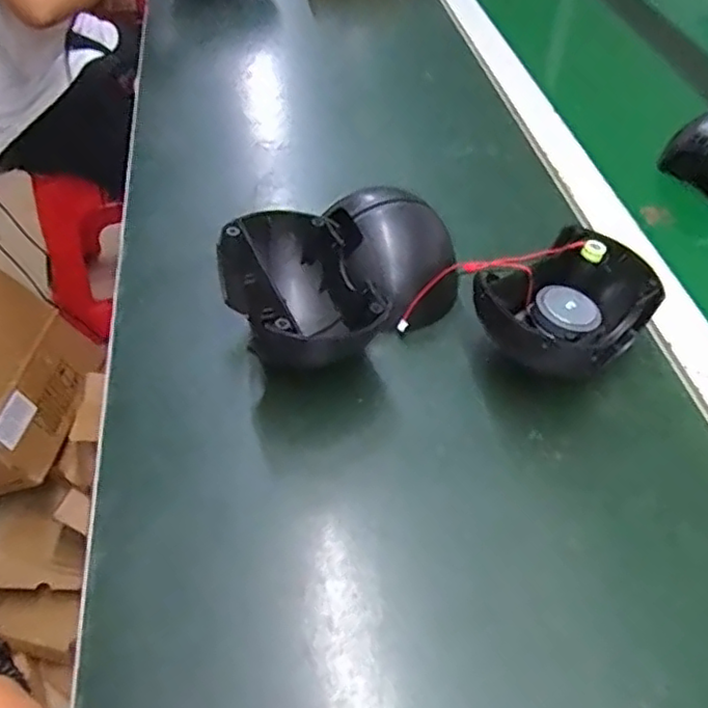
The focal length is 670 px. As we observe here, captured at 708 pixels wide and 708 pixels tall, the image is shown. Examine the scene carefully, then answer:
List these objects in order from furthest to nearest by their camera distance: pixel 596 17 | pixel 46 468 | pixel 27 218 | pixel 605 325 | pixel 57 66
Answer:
pixel 596 17 > pixel 27 218 > pixel 46 468 > pixel 57 66 > pixel 605 325

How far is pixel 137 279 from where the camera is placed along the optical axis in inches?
20.86

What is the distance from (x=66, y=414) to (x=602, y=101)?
4.372ft

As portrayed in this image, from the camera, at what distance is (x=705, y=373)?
1.565ft

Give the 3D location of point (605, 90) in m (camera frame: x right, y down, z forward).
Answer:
(0.579, -0.608, 1.552)

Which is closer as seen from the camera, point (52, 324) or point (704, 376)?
point (704, 376)

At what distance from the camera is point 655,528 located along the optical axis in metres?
0.393

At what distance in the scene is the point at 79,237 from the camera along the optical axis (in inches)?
53.01

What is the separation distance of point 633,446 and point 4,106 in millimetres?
1044

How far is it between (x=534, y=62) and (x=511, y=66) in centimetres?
83.9

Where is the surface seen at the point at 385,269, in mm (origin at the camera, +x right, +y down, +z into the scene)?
(23, -62, 485)

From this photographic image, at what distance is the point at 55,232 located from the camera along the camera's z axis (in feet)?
4.290

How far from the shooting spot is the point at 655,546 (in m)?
0.386

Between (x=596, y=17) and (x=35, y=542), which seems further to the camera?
(x=596, y=17)

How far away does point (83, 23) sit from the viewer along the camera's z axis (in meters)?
1.177

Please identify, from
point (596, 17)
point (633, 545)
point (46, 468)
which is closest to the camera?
point (633, 545)

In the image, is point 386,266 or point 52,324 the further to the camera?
point 52,324

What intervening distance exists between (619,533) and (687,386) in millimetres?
134

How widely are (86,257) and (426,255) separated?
42.38 inches

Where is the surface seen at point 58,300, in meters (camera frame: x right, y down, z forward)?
(-0.629, -0.116, 1.417)

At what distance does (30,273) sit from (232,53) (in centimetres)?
78.3

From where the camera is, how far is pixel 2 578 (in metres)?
1.083

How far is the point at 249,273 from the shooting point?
0.457 meters
